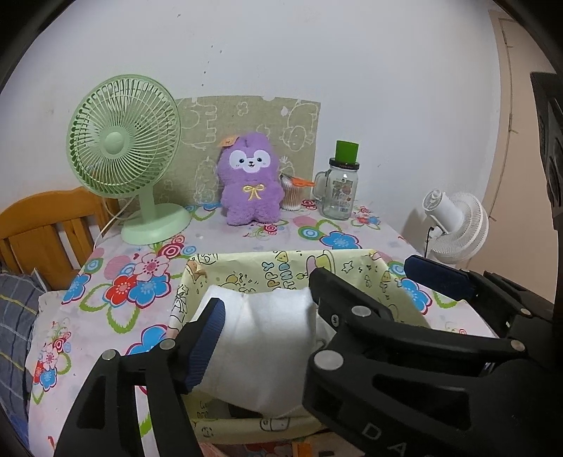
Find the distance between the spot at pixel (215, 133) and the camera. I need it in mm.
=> 460 mm
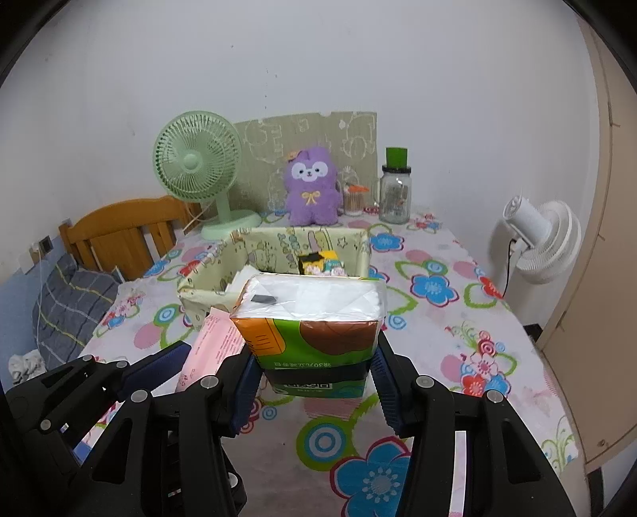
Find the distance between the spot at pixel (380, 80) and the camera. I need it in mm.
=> 492 mm
